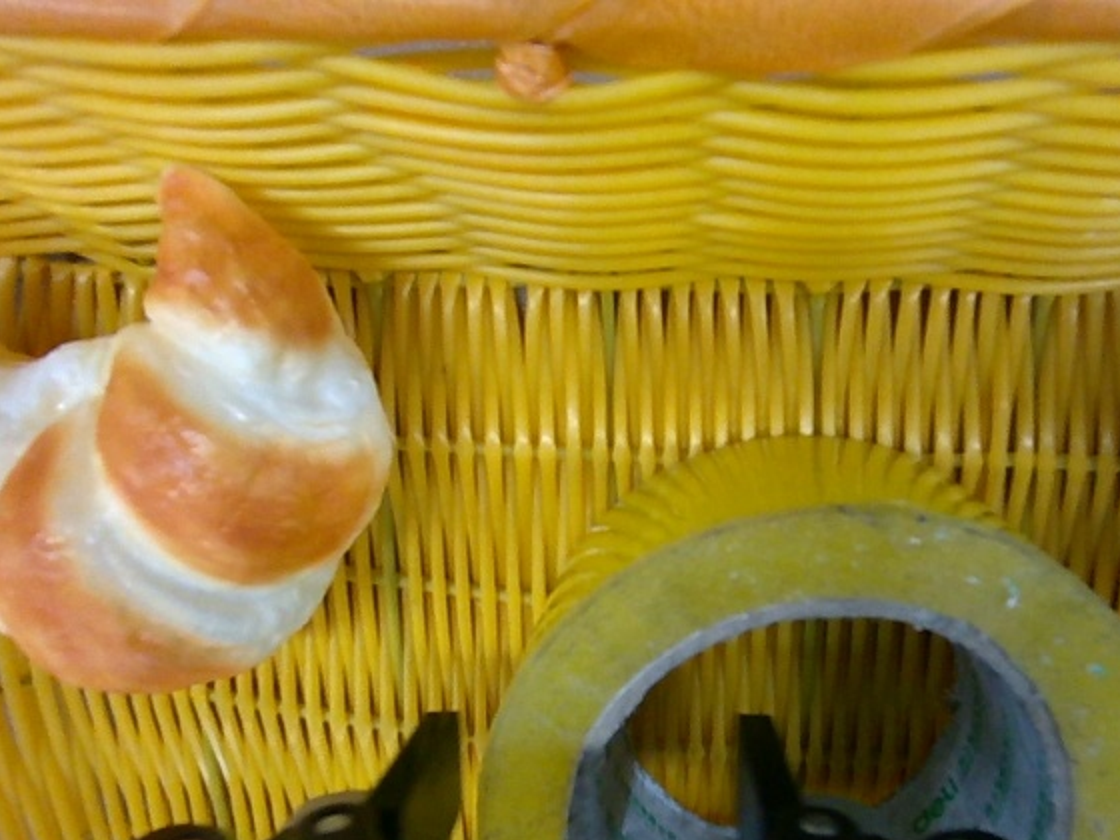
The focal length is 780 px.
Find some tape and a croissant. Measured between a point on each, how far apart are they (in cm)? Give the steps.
Tape: at (841, 581), depth ~ 11.1 cm
Croissant: at (197, 483), depth ~ 11.5 cm
Offset across the image ~ 9.6 cm
Depth offset = 11.5 - 11.1 = 0.4 cm
Distance = sqrt(offset across the image**2 + depth offset**2) = sqrt(9.6**2 + 0.4**2) = 9.6 cm
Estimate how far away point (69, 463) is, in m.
0.119
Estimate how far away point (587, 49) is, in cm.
9.4
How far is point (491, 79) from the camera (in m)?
0.099
